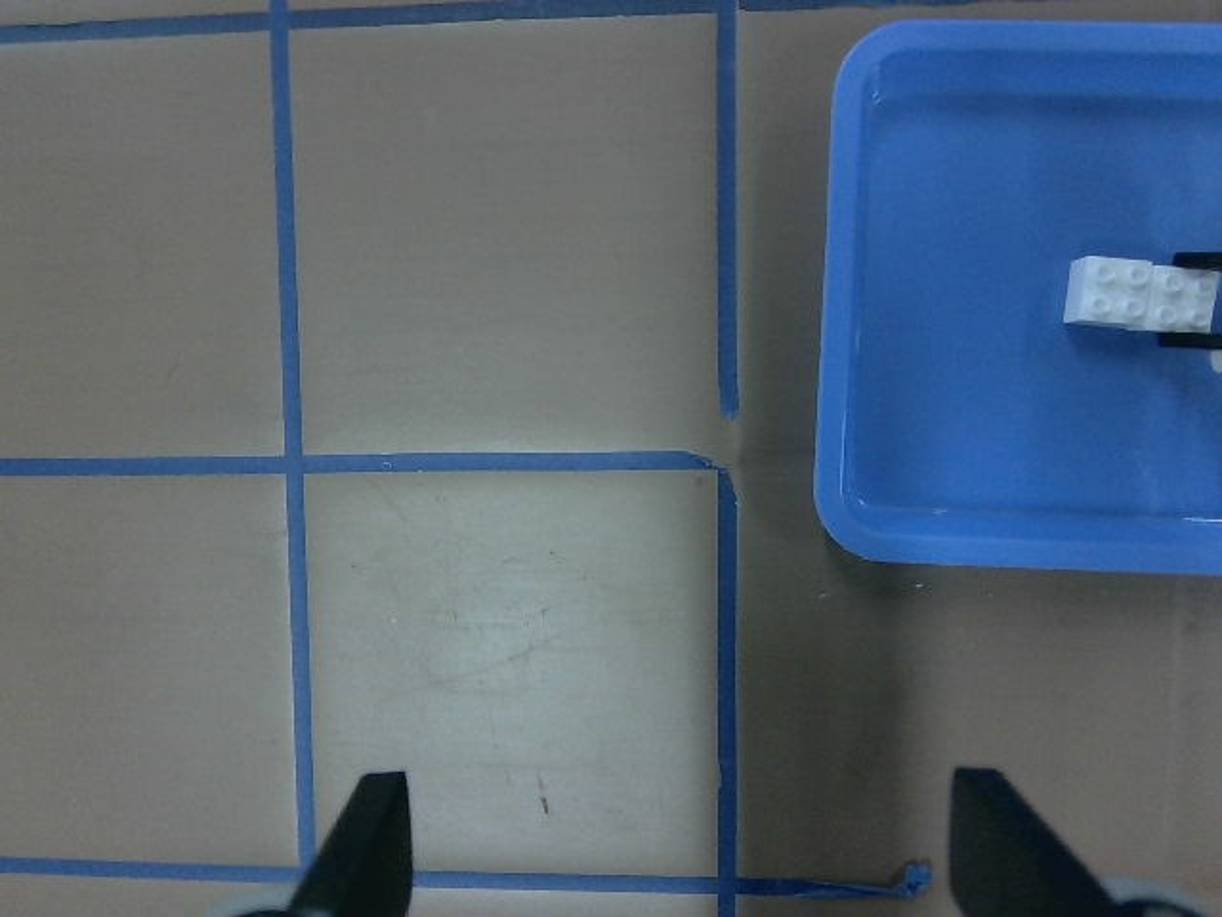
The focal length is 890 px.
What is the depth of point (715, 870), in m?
0.497
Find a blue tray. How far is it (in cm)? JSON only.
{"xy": [995, 434], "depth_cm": 47.0}
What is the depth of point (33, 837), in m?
0.523
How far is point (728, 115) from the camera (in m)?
0.469
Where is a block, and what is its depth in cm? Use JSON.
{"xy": [1110, 287], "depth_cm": 44.1}
